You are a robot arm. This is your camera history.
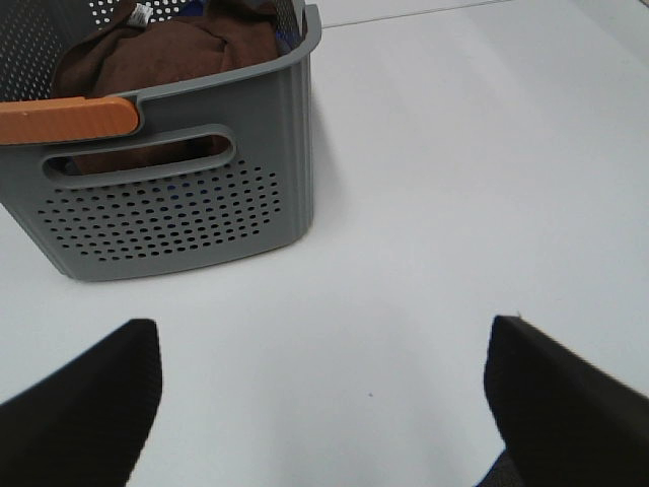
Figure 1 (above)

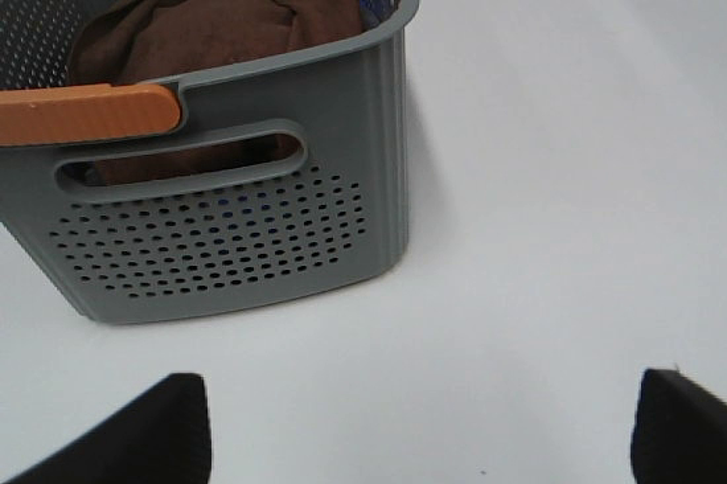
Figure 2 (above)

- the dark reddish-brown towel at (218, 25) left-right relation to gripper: left
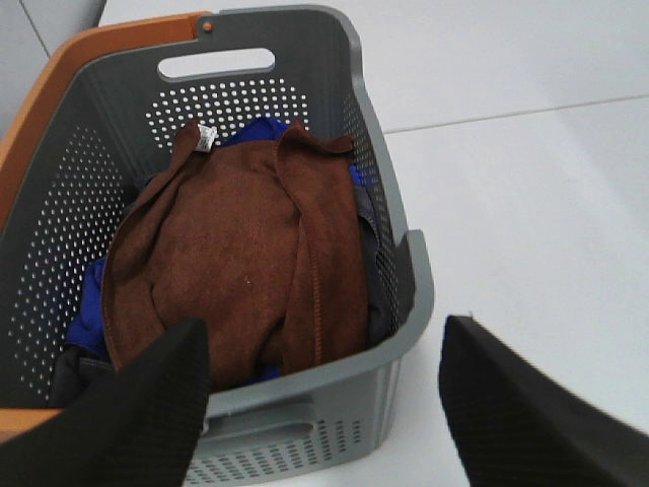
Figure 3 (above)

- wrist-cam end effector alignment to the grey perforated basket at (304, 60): left 0.5 inches; up 1.8 inches
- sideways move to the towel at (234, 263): left 2.3 inches
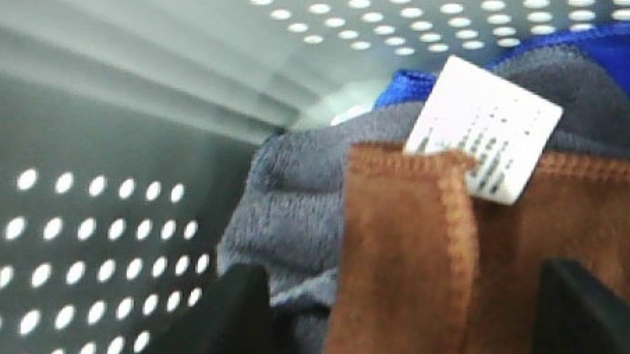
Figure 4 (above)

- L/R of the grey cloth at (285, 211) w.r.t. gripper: left
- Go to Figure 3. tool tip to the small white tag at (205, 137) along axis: 16.3 inches
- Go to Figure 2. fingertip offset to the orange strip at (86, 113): left 5.5 inches; up 1.0 inches; forward 7.2 inches
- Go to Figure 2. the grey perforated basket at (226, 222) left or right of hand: left
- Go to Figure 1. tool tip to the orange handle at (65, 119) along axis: 7.2 inches
